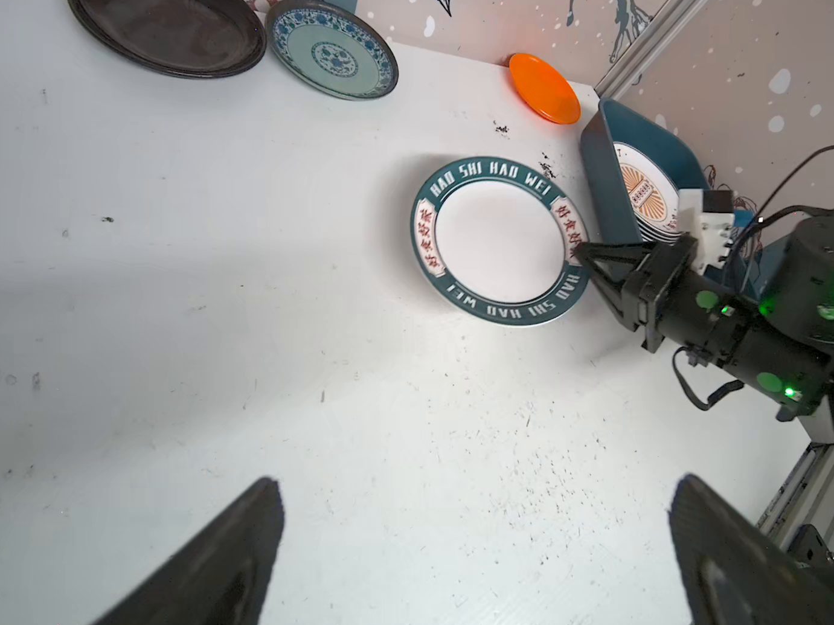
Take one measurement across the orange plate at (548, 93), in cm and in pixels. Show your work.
Actual size ≈ 15.1 cm
Opposite edges: (511, 57), (576, 121)
Apparent size = √((576 - 511)² + (121 - 57)²) = 91 px
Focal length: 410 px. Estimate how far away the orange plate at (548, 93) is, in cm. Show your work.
Depth = focal length · actual size / apparent size = 410 · 15.1 / 91 = 68.0 cm
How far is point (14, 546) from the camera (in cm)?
20.1
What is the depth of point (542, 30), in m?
0.700
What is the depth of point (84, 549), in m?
0.212
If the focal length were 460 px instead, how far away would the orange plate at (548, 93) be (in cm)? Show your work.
Depth = focal length · actual size / apparent size = 460 · 15.1 / 91 = 76.3 cm
